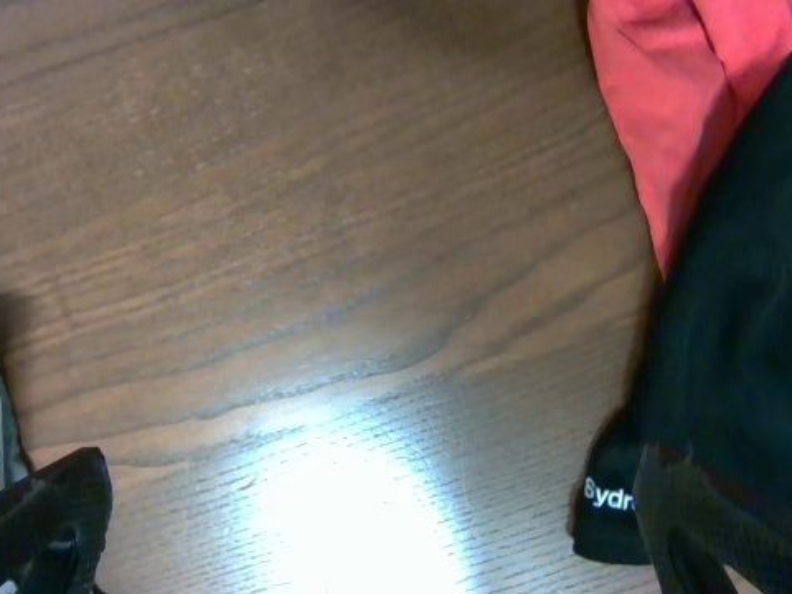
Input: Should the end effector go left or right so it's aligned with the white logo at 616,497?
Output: Right for the white logo at 616,497.
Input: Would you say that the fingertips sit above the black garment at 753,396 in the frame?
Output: No.
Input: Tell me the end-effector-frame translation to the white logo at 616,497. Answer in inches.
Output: The hand-frame displacement from the fingertips to the white logo at 616,497 is 4.6 in to the right, 4.8 in down and 4.7 in forward.
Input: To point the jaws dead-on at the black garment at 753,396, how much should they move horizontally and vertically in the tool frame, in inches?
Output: Aligning the claw with the black garment at 753,396 in the tool frame takes 6.8 in to the right and 2.8 in down.
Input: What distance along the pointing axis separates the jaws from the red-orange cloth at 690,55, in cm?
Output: Close to 17.8 cm.
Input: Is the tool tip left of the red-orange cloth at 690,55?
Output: yes
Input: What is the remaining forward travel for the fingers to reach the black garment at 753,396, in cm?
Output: I'd say 12.9 cm.
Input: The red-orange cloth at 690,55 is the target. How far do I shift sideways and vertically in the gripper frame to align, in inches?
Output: Shift 5.4 in to the right and 2.8 in up.
